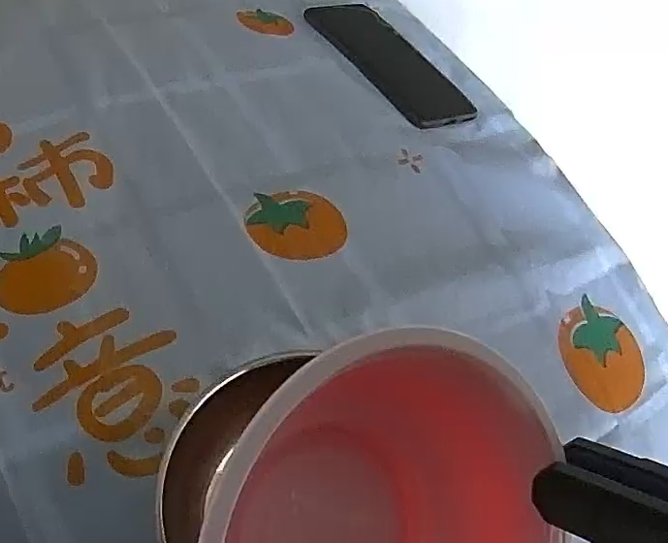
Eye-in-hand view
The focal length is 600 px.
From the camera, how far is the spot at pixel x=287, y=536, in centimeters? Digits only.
16.5
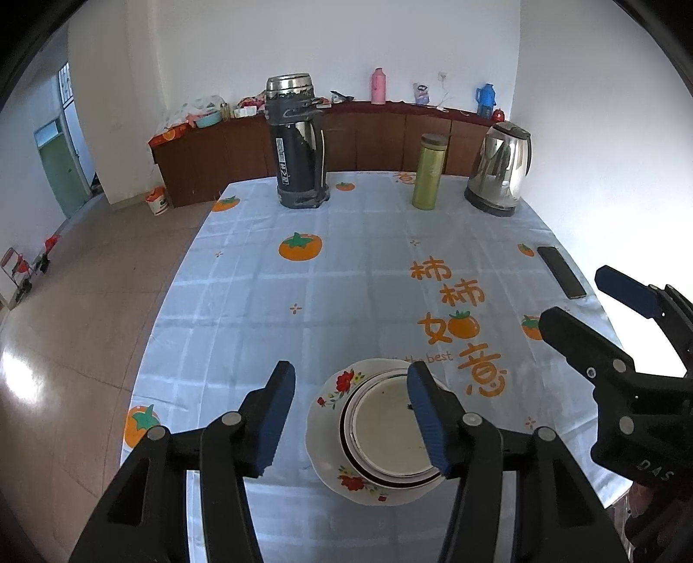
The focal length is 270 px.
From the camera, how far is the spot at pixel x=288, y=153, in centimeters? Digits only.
51.8
